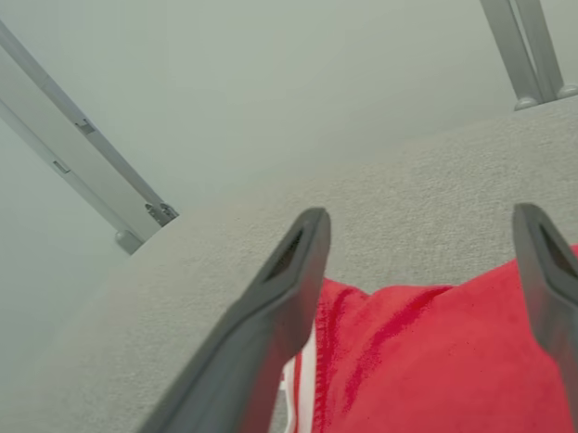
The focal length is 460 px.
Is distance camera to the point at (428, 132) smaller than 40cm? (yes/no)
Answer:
no
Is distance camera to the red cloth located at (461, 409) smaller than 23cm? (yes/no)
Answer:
yes
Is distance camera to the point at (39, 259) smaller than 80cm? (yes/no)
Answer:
no
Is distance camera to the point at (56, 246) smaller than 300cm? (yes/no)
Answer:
yes
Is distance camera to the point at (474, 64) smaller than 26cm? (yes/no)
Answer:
no
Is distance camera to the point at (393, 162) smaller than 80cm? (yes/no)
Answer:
yes
